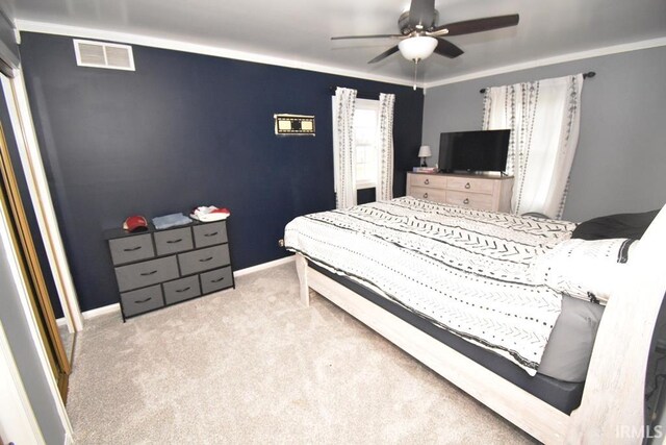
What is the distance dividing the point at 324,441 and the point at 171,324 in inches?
65.7

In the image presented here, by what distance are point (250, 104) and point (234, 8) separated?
1.11 metres

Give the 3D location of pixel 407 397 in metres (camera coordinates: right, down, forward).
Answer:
(0.43, 1.01, 1.62)

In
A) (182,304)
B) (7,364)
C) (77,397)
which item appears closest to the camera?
(7,364)

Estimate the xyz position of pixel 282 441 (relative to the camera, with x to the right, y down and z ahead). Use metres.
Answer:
(-0.25, 1.09, 1.39)

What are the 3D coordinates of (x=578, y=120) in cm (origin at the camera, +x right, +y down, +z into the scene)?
(285, -119, 325)

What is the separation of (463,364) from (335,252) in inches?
41.5

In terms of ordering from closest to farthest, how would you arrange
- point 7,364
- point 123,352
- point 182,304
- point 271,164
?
point 7,364
point 123,352
point 182,304
point 271,164

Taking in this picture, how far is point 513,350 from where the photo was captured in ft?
3.85

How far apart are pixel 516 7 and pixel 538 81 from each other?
1780mm

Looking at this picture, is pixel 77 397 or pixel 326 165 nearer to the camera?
pixel 77 397

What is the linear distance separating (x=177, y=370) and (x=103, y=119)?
2.14m

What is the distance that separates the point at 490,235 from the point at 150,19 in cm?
299

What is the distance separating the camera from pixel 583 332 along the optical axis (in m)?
1.05

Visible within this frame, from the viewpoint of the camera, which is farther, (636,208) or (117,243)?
(636,208)

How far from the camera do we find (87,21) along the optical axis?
2117 mm

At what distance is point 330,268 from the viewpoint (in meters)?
2.17

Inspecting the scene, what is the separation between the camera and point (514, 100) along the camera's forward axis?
12.0 feet

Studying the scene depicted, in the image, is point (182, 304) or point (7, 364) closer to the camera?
point (7, 364)

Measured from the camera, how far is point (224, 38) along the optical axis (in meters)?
2.55

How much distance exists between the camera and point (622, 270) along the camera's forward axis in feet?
3.13

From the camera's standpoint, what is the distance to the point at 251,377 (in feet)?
5.88

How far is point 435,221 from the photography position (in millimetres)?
2250
